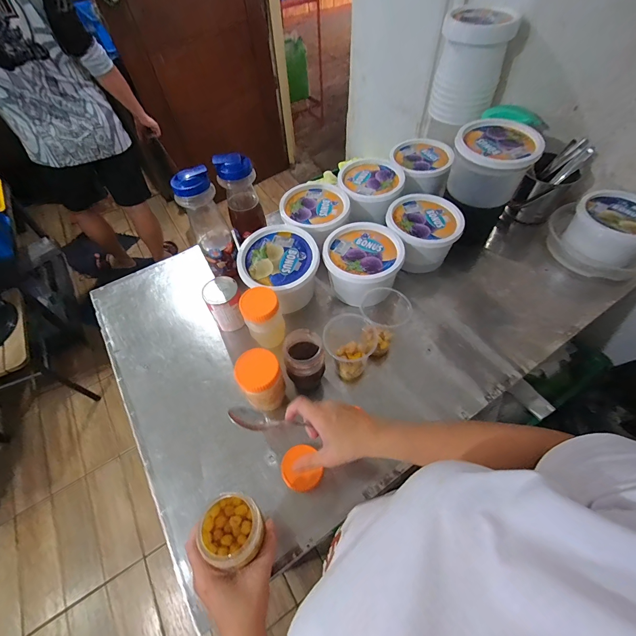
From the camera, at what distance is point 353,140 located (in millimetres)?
1803

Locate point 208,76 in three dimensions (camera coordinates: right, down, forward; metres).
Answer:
(-0.722, -1.593, 2.105)

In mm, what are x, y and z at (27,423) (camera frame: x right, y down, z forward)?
(-1444, 526, 1585)

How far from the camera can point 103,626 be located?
112.2 cm

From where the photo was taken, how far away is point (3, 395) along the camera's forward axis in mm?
1605

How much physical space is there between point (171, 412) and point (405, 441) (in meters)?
0.45

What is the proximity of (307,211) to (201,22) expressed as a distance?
1.92 meters

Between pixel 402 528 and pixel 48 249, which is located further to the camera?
pixel 48 249

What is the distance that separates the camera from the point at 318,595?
0.25 meters

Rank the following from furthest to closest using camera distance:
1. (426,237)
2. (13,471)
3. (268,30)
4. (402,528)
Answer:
(268,30) → (13,471) → (426,237) → (402,528)

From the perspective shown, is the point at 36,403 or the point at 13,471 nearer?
the point at 13,471

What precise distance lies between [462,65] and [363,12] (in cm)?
66.9

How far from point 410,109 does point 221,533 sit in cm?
158.4

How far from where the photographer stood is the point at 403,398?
612 mm

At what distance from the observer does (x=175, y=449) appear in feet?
1.94

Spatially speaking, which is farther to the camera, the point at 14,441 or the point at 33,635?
the point at 14,441

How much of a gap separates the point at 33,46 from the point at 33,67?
0.200 feet

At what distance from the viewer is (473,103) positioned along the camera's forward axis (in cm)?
99.8

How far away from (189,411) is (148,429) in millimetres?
78

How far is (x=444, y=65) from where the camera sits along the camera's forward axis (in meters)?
0.95

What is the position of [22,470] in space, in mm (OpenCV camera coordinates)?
(-1346, 694, 1455)

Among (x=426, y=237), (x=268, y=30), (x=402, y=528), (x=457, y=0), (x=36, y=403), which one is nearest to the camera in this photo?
(x=402, y=528)

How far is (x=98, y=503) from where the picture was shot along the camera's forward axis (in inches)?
52.74
